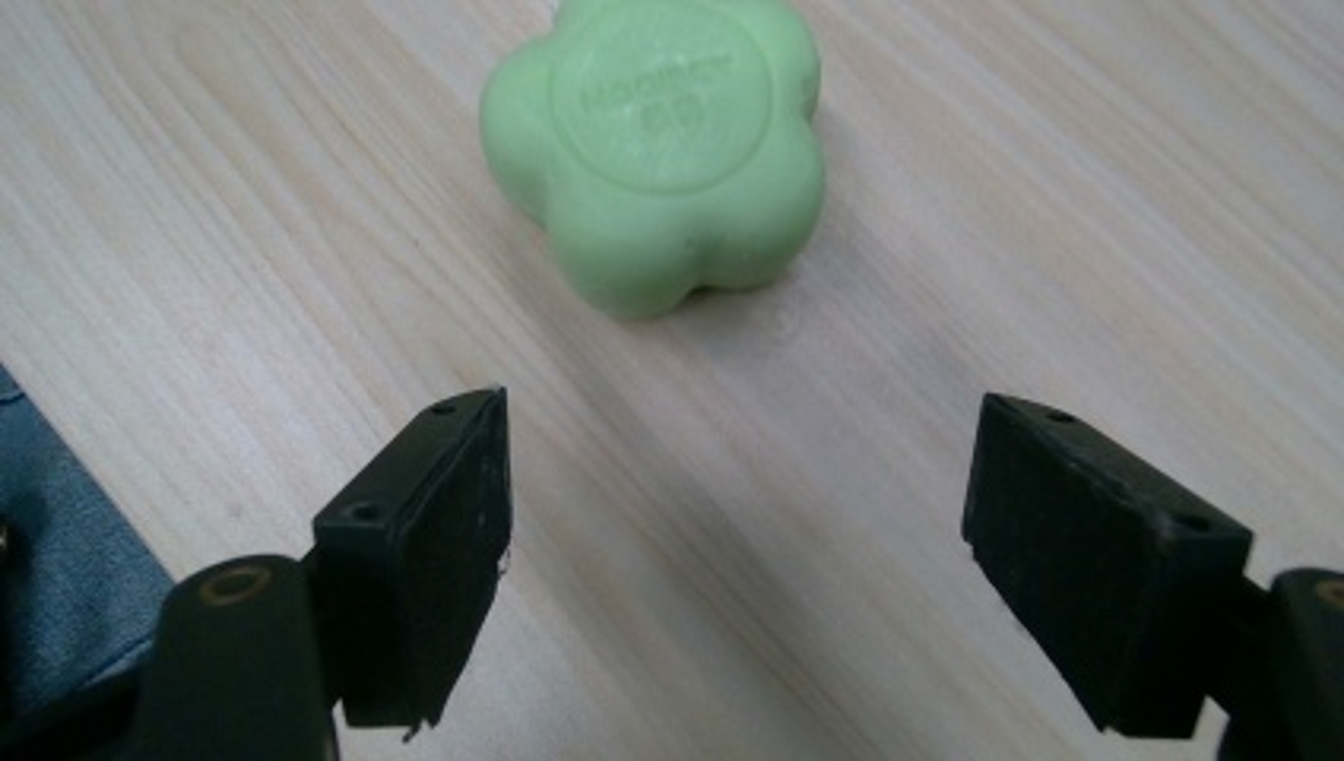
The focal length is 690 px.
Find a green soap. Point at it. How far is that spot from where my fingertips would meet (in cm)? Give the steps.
Where the fingertips would meet: pixel (725, 420), depth ~ 11.2 cm
Green soap: pixel (651, 141), depth ~ 11.6 cm
Forward = object depth - fingertip depth = 11.6 - 11.2 = 0.4 cm
Right of the fingertips ~ -1.2 cm
Down from the fingertips ~ -4.7 cm
Straight-line distance = sqrt(forward**2 + right**2 + down**2) = sqrt(0.4**2 + (-1.2)**2 + (-4.7)**2) = 4.9 cm
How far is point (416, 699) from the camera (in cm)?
6.8
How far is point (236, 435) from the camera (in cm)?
13.7
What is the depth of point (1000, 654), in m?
0.136
